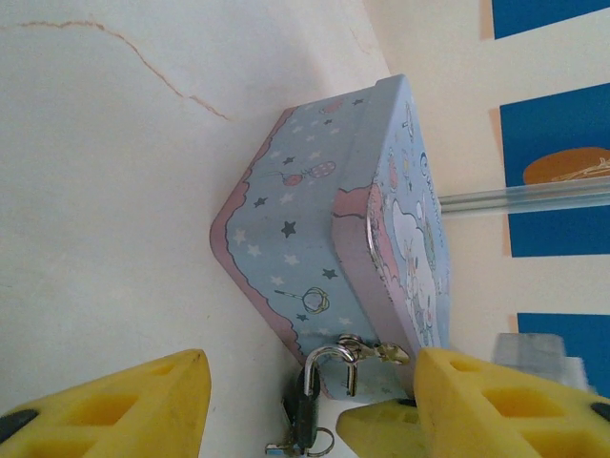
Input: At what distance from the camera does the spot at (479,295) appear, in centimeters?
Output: 74.3 centimeters.
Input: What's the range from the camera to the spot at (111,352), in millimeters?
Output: 122 millimeters.
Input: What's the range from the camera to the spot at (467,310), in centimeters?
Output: 74.1 centimeters.
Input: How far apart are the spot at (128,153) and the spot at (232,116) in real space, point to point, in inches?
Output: 2.7 inches.
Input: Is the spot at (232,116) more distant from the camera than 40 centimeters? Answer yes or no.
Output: No.
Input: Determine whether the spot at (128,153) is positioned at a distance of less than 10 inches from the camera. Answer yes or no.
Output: Yes.
